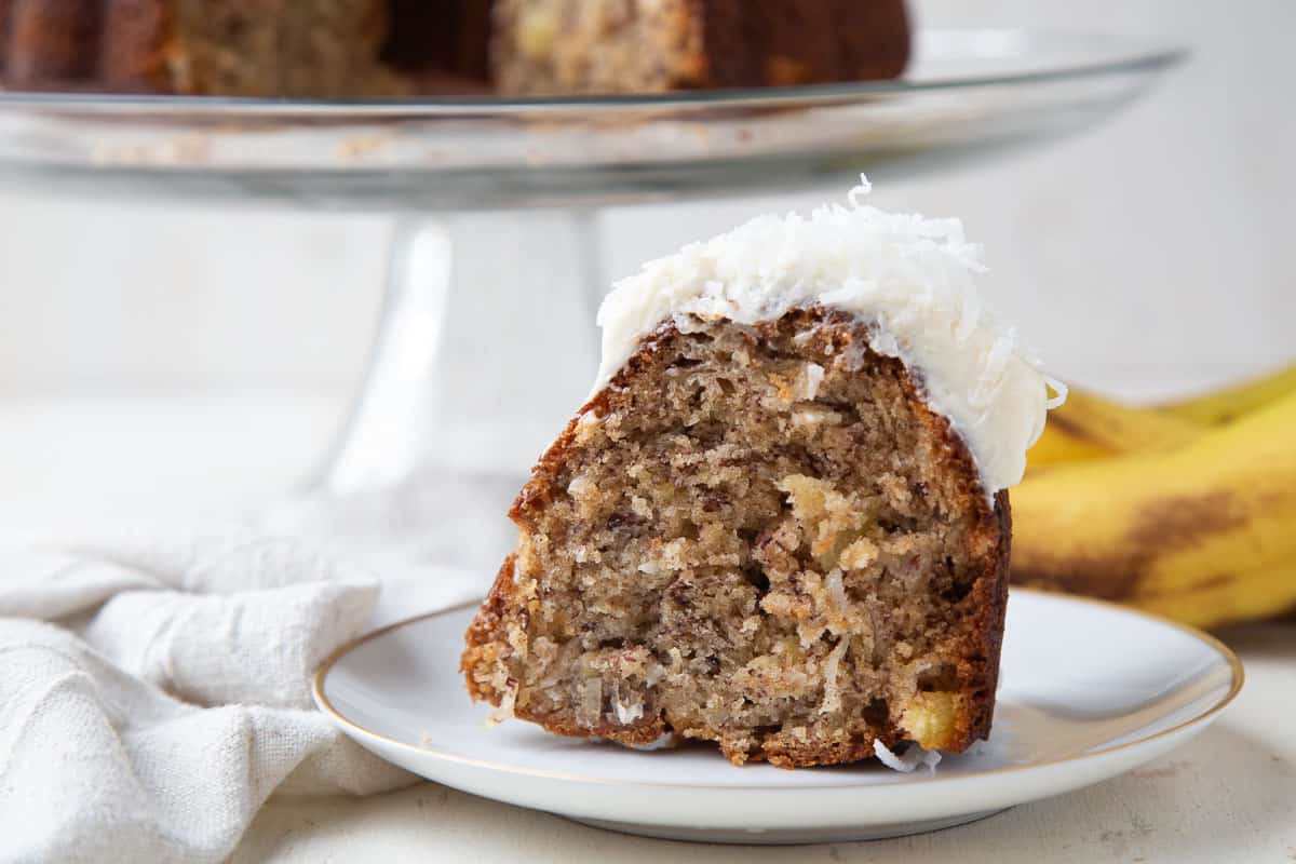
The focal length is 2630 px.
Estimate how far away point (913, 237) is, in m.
0.463
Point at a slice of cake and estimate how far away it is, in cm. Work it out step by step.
Pixel: (778, 501)
Edges: (596, 734), (974, 247)
Size in the image = √((974 − 596)² + (734 − 247)²) = 616 px
Physical size ≈ 10.9 cm
Depth = focal length × physical size ÷ size in the image = 2630 × 10.9 ÷ 616 = 46.5 cm
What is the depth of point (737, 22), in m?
0.669
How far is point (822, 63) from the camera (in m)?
0.701
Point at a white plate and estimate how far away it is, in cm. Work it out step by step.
Pixel: (1035, 739)
Edges: (348, 732), (1236, 693)
Size in the image = √((1236 − 348)² + (732 − 693)²) = 889 px
Physical size ≈ 15.8 cm
Depth = focal length × physical size ÷ size in the image = 2630 × 15.8 ÷ 889 = 46.7 cm
